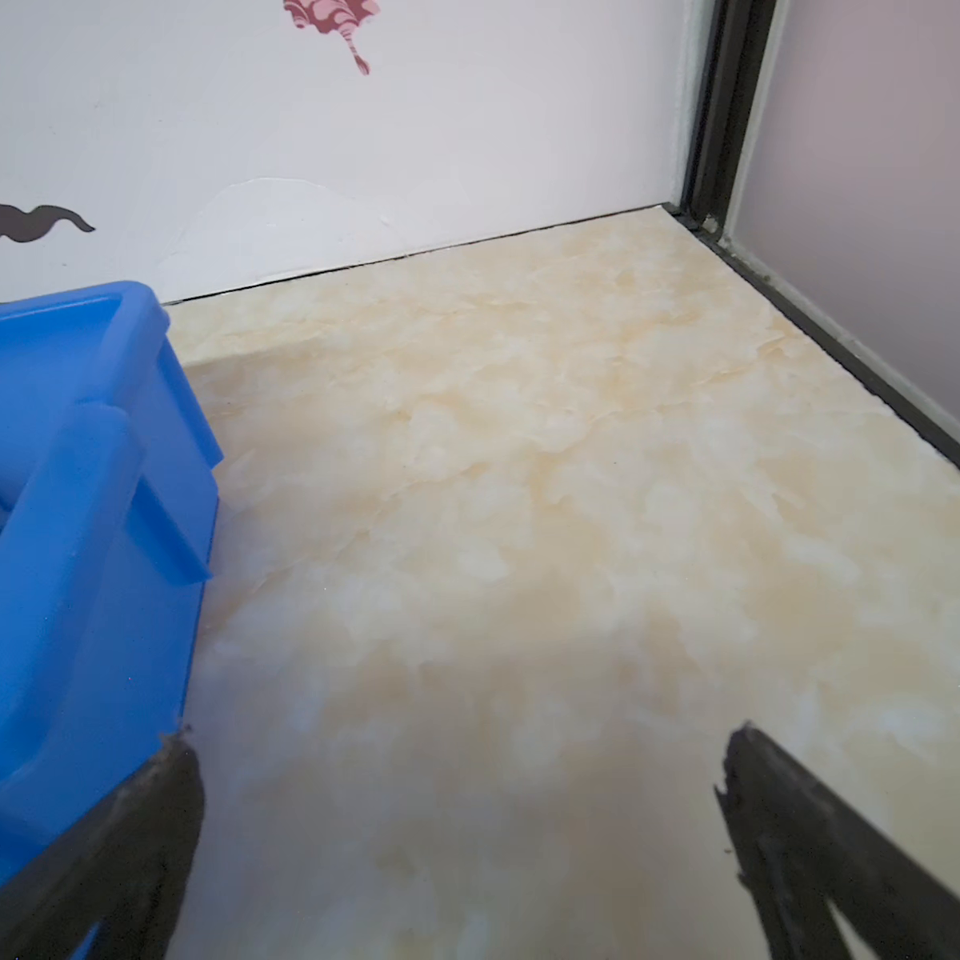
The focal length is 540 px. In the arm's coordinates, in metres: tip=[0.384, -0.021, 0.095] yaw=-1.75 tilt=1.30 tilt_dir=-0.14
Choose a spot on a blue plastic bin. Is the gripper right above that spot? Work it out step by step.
Blue plastic bin: at (28, 405)
Going straight down, the gripper lands at: (491, 883)
Offset right in the image ≈ -0.177 m
Offset up in the image ≈ 0.141 m
Image right, in the arm's axes = (cos(yaw), sin(yaw)) = (cos(-1.75), sin(-1.75)) = (-0.178, -0.984)
Image up, in the arm's axes = (-sin(yaw), cos(yaw)) = (0.984, -0.178)
Move = offset right * image right + offset up * image up = -0.177 * (-0.178, -0.984) + 0.141 * (0.984, -0.178) = (0.170, 0.149) m
Goal = tip + move = (0.384, -0.021) + (0.170, 0.149) = (0.554, 0.128) m
Distance to move = sqrt(0.170^2 + 0.149^2) = 0.226 m
Lined up (within 0.02 m)? 0.226 >= 0.02, so no
